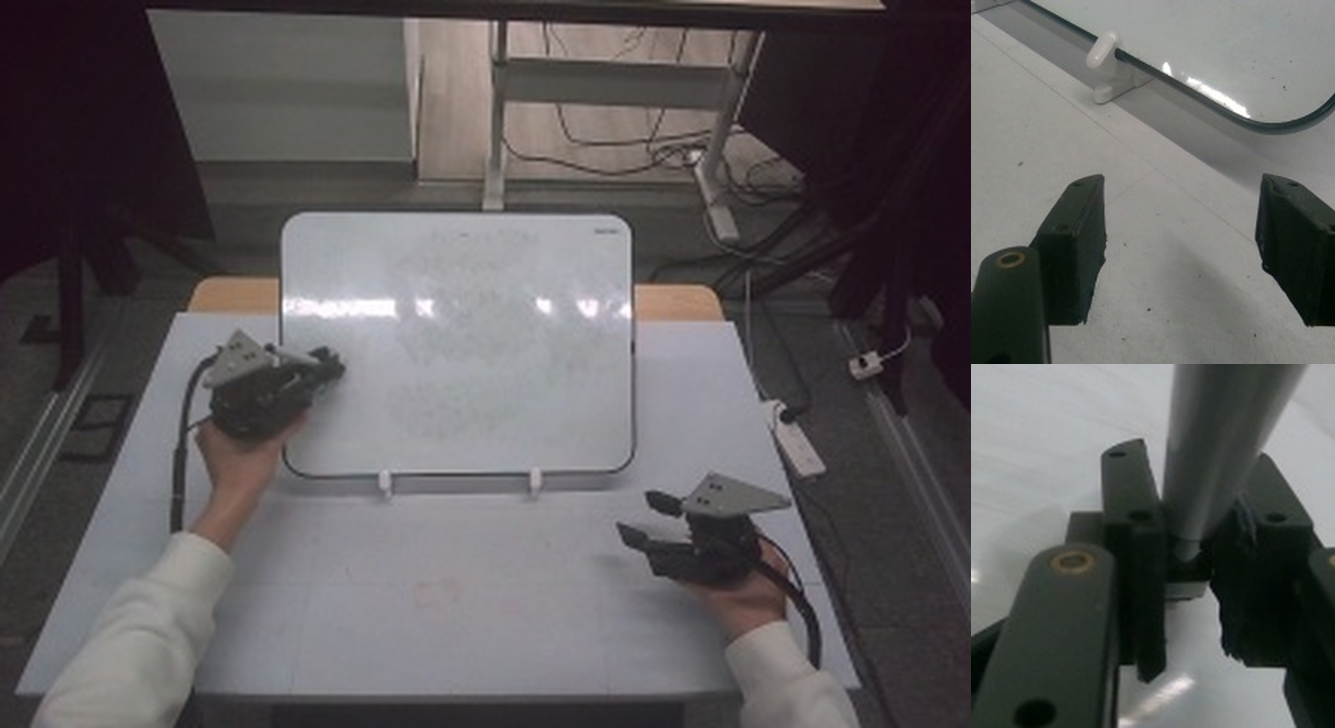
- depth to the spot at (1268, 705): 13.1 cm.
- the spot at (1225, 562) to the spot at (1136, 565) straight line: 2.0 cm.
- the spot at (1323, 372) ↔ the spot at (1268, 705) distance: 11.2 cm.
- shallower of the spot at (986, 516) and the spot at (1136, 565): The spot at (1136, 565).
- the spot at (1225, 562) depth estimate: 9.6 cm.
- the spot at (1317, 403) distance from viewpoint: 17.0 cm.
